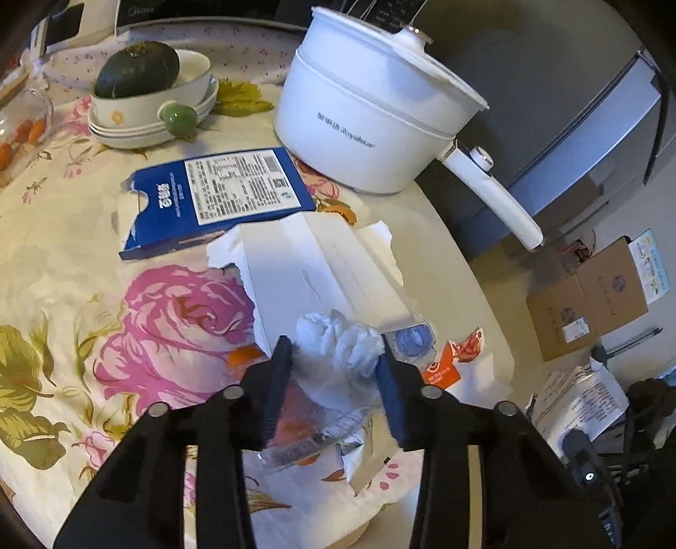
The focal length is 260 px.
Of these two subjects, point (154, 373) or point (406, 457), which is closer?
point (154, 373)

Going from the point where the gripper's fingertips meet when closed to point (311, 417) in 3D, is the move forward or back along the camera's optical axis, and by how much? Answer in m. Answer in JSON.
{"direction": "back", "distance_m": 0.019}

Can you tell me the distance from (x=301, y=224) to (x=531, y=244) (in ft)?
1.106

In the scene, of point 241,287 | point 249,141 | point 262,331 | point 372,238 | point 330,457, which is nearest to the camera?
point 262,331

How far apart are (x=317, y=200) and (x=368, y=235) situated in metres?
0.074

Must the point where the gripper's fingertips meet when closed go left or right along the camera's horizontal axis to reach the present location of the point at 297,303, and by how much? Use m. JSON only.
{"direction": "left", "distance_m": 0.020}

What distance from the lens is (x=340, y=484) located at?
0.500 ft

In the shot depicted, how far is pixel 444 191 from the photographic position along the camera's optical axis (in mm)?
479

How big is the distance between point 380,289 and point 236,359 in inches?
4.47

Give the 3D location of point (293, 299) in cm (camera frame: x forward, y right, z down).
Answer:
(15.3, -2.3, 1.2)

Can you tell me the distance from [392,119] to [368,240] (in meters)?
0.118

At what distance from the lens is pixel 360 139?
0.228 meters

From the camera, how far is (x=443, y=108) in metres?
0.189

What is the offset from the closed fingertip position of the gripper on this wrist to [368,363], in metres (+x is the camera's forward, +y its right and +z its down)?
(-0.025, 0.015, 0.001)

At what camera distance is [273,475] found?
14.1cm

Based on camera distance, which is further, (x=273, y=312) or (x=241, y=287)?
(x=241, y=287)

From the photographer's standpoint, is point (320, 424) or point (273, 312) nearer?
point (320, 424)

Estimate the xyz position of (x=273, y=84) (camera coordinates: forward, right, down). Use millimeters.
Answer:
(353, -103, -342)

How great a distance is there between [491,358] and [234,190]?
1.105 feet

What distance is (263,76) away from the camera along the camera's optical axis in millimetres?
343

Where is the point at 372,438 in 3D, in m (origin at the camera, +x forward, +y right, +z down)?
(0.162, 0.029, 0.115)

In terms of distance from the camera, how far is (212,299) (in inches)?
7.22

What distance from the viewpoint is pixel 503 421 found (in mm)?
59

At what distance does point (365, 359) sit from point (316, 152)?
0.229m

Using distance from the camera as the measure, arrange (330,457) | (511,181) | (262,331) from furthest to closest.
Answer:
(511,181), (330,457), (262,331)

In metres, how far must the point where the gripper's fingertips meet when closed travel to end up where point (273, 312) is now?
0.040

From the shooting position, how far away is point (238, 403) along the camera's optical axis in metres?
0.071
